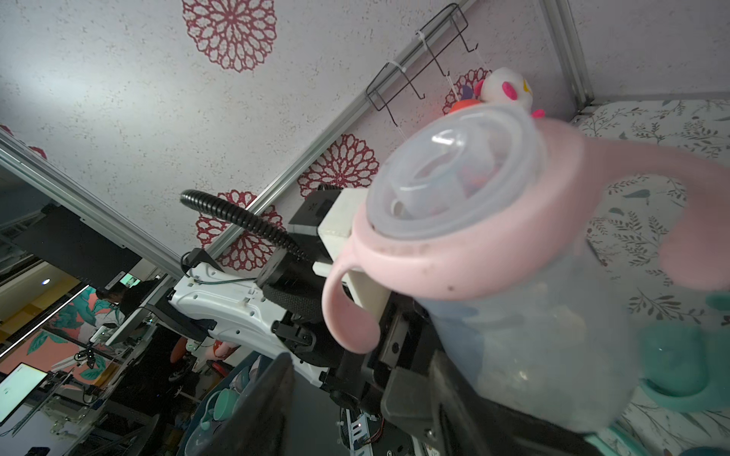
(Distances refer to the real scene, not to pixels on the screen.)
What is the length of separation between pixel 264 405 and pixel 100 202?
0.746 meters

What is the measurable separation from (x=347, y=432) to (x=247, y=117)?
62.7 cm

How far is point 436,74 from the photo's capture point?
0.582m

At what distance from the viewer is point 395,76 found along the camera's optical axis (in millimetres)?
546

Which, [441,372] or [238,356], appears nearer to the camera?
[441,372]

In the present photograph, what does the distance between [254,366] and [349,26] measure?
32.95 inches

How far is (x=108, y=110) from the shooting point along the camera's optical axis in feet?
1.654

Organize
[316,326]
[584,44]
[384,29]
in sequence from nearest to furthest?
1. [316,326]
2. [384,29]
3. [584,44]

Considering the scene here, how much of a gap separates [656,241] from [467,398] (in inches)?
19.06

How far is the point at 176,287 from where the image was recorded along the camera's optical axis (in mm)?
349

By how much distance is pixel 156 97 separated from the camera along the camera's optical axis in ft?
1.670

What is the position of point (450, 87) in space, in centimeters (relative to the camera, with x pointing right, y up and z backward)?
(20.8, 29.8, -59.9)

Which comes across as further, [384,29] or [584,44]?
[584,44]

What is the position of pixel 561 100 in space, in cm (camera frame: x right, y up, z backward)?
(51.8, 29.8, -66.0)

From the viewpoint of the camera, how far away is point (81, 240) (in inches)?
24.56

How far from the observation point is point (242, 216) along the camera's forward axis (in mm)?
152

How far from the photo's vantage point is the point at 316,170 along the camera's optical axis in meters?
0.618
